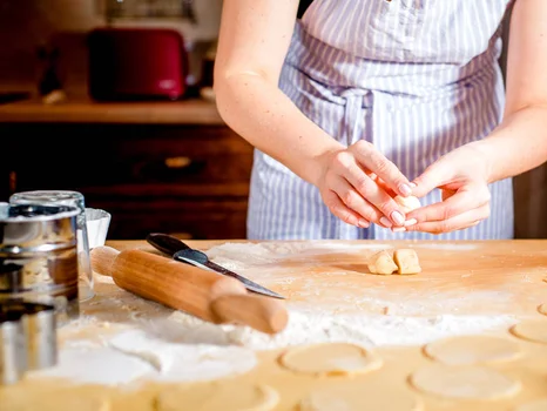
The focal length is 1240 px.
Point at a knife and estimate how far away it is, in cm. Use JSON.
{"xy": [200, 260], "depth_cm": 178.2}
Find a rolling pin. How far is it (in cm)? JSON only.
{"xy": [189, 289], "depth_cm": 160.1}
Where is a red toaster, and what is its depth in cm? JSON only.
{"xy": [136, 63], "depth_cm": 354.0}
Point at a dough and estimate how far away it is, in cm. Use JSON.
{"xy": [464, 382], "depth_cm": 141.6}
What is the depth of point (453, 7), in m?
2.293
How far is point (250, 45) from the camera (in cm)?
214.2
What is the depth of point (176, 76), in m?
3.592
